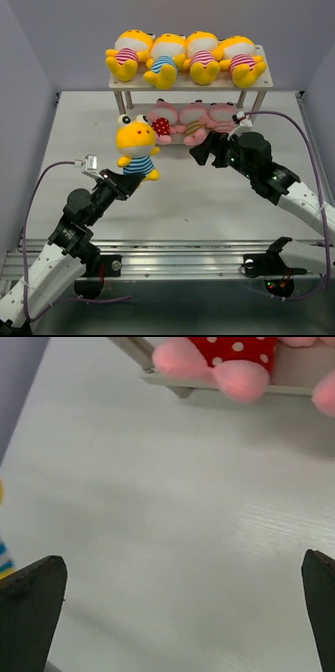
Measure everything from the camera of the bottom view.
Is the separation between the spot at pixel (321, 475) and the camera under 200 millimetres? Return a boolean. False
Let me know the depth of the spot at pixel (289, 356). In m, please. It's 0.354 metres away.
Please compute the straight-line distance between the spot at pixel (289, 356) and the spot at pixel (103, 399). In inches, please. Close to 12.6 inches.
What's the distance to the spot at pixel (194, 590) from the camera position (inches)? The camera is 16.9 inches from the spot at pixel (194, 590).
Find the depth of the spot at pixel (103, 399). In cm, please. It's about 60.5 centimetres away.
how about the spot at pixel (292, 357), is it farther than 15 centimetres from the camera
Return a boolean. True
